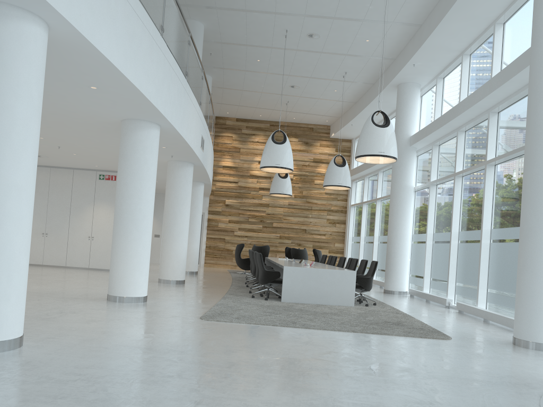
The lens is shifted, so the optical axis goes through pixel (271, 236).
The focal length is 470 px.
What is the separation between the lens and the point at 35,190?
14.5m

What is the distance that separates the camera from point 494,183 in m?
9.63

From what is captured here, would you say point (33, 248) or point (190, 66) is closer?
point (190, 66)

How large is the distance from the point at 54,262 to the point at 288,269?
28.1 feet

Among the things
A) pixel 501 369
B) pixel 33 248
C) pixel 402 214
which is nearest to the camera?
pixel 501 369

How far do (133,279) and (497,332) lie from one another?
6.05 metres

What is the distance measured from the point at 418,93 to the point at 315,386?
11.9m

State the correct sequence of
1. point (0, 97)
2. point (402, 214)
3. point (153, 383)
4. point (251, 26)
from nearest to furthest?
1. point (153, 383)
2. point (0, 97)
3. point (251, 26)
4. point (402, 214)

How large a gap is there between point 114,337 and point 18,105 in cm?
253

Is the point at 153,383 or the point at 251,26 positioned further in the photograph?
the point at 251,26

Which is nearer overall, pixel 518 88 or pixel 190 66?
pixel 518 88

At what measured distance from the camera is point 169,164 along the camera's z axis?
38.9 feet

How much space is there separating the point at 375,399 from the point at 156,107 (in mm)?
5418

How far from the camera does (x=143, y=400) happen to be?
10.6 ft

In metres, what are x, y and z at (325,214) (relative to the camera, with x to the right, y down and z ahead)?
(2.42, -0.94, 20.90)

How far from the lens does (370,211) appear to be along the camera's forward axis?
18640 mm

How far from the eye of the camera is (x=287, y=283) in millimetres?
9531

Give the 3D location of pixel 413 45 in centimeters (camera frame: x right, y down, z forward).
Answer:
(359, -481, 1184)

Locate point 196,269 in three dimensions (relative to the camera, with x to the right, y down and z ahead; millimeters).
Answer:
(-2511, 1119, 15739)

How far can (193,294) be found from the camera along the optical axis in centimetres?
976

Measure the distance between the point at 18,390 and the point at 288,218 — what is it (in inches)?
705

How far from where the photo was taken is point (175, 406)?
3.17 metres

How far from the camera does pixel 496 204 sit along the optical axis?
9.49 m
